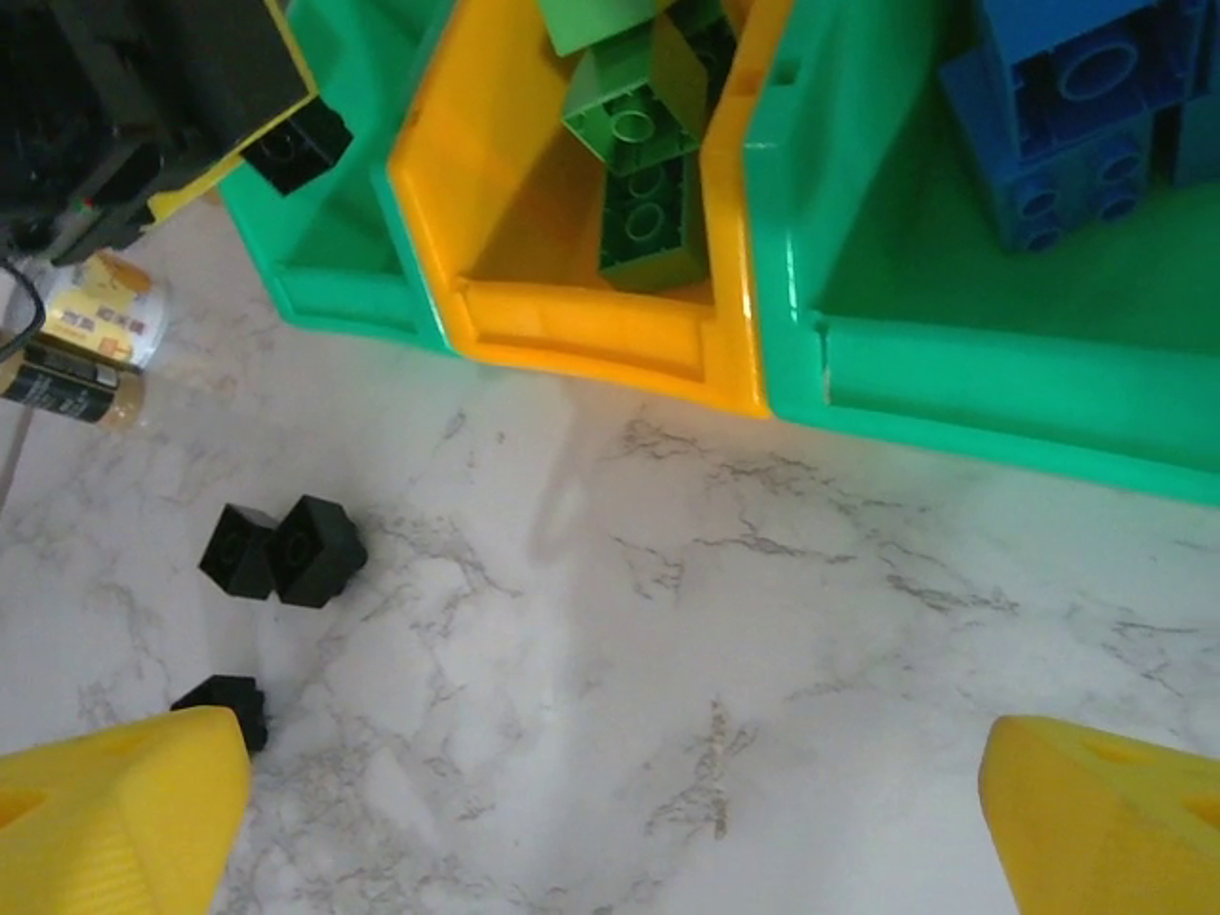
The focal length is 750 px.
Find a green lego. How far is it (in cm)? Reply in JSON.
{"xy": [637, 94], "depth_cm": 21.9}
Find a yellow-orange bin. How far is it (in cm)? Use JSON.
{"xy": [498, 189], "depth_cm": 25.4}
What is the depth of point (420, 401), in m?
0.313
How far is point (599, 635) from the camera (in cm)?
23.2
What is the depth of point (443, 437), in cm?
29.8
